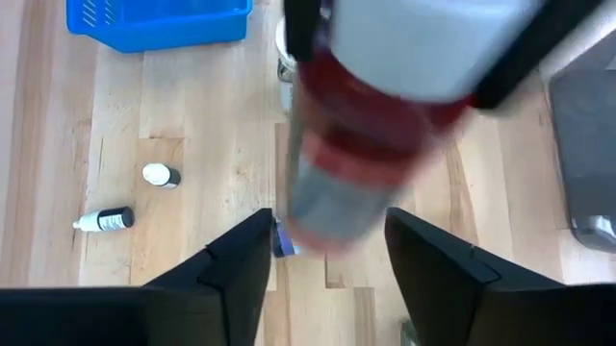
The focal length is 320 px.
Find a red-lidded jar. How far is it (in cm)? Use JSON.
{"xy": [405, 51], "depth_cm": 4.2}
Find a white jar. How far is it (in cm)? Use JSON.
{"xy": [285, 66], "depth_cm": 21.7}
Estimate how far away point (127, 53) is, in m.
0.313
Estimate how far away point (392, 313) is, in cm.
27.9
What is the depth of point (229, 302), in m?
0.064
